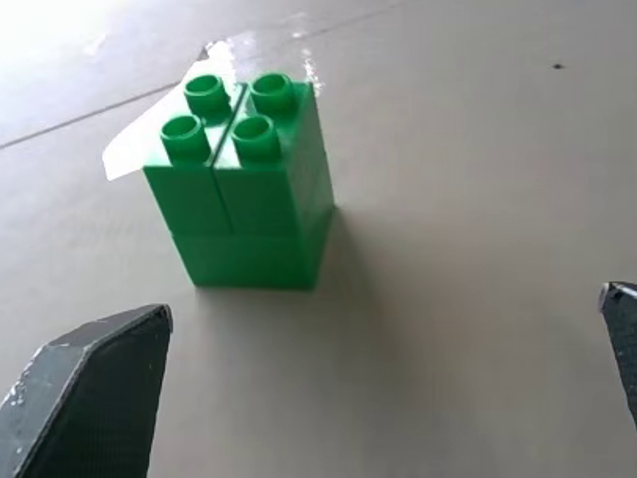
Question: Pixel (x=112, y=285) closer than 0.091m to the lens?
Answer: no

Question: In three-dimensional space, how far apart are pixel (x=132, y=406) and pixel (x=298, y=217) (meters)? Roughly is fine.
Answer: 0.06m or so.

Question: How far into the scene is pixel (x=57, y=140), counting from the camera (meters)? Roughly is fine.
Answer: 0.21m.

Question: Please compute the straight-line distance between pixel (x=302, y=337) and pixel (x=112, y=285). Measure in meters. Roughly is fine.
Answer: Roughly 0.05m in a straight line.

Question: How far into the scene is pixel (x=298, y=217), counting from the camera (meters)? Roughly is fine.
Answer: Depth: 0.14m.

Question: Give me the range from the camera to pixel (x=430, y=392). Measure in meters. Roughly is fine.
Answer: Estimated at 0.12m.

Question: Calculate the distance from pixel (x=57, y=140) to pixel (x=430, y=392). Measure in meters. Roughly is fine.
Answer: Somewhere around 0.16m.

Question: Which one's further back, pixel (x=389, y=191) or pixel (x=302, y=337)?
Answer: Pixel (x=389, y=191), it's more distant.

